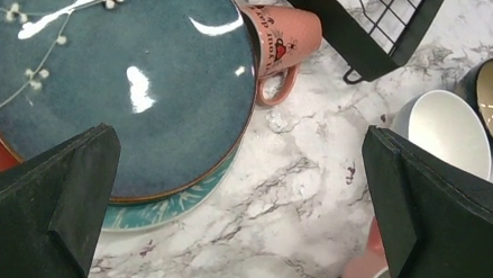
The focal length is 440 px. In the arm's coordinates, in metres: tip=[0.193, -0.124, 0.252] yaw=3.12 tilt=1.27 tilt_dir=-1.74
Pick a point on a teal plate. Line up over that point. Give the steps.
Teal plate: pixel (147, 216)
Going straight down, the gripper lands at: (130, 195)
Gap right in the image ≈ 0.019 m
Gap up in the image ≈ -0.012 m
Image right, in the arm's axes = (cos(yaw), sin(yaw)) = (cos(3.12), sin(3.12)) = (-1.000, 0.022)
Image up, in the arm's axes = (-sin(yaw), cos(yaw)) = (-0.022, -1.000)
Move = gap right × image right + gap up × image up = 0.019 × (-1.000, 0.022) + (-0.012) × (-0.022, -1.000) = (-0.019, 0.012) m
New position = tip + move = (0.193, -0.124) + (-0.019, 0.012) = (0.174, -0.112) m
Distance to move = √((-0.019)² + 0.012²) = 0.022 m
Lined up before moving (within 0.02 m)? 0.022 ≥ 0.02, so no
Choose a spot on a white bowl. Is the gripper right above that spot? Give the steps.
White bowl: pixel (439, 122)
Going straight down, the gripper lands at: (130, 195)
Gap right in the image ≈ 0.334 m
Gap up in the image ≈ 0.098 m
Image right, in the arm's axes = (cos(yaw), sin(yaw)) = (cos(3.12), sin(3.12)) = (-1.000, 0.022)
Image up, in the arm's axes = (-sin(yaw), cos(yaw)) = (-0.022, -1.000)
Move = gap right × image right + gap up × image up = 0.334 × (-1.000, 0.022) + 0.098 × (-0.022, -1.000) = (-0.336, -0.091) m
New position = tip + move = (0.193, -0.124) + (-0.336, -0.091) = (-0.143, -0.215) m
Distance to move = √((-0.336)² + (-0.091)²) = 0.348 m
Lined up (within 0.02 m)? 0.348 ≥ 0.02, so no
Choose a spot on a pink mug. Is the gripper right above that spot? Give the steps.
Pink mug: pixel (286, 30)
Going straight down, the gripper lands at: (130, 195)
Gap right in the image ≈ 0.121 m
Gap up in the image ≈ 0.150 m
Image right, in the arm's axes = (cos(yaw), sin(yaw)) = (cos(3.12), sin(3.12)) = (-1.000, 0.022)
Image up, in the arm's axes = (-sin(yaw), cos(yaw)) = (-0.022, -1.000)
Move = gap right × image right + gap up × image up = 0.121 × (-1.000, 0.022) + 0.150 × (-0.022, -1.000) = (-0.124, -0.147) m
New position = tip + move = (0.193, -0.124) + (-0.124, -0.147) = (0.069, -0.271) m
Distance to move = √((-0.124)² + (-0.147)²) = 0.192 m
Lined up (within 0.02 m)? 0.192 ≥ 0.02, so no
